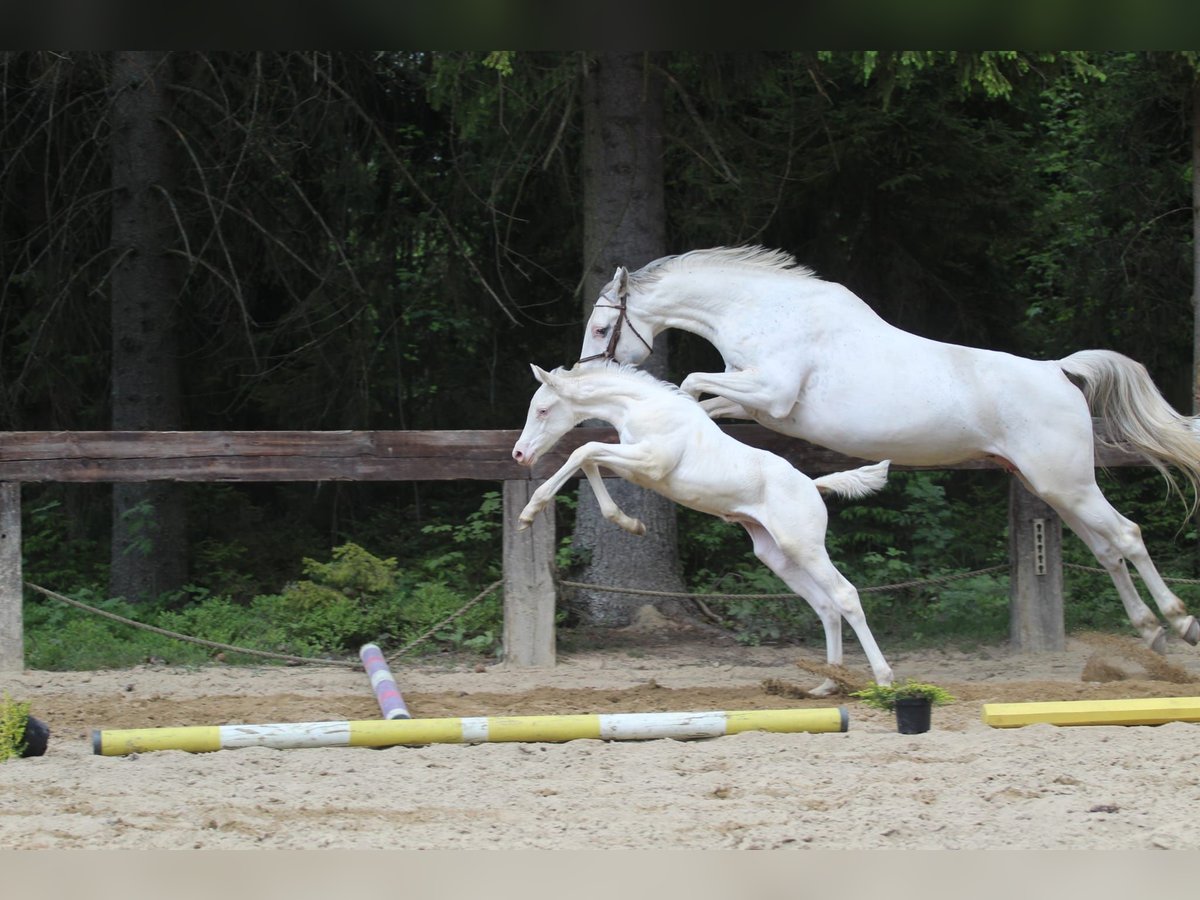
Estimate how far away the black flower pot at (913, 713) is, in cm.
1196.9
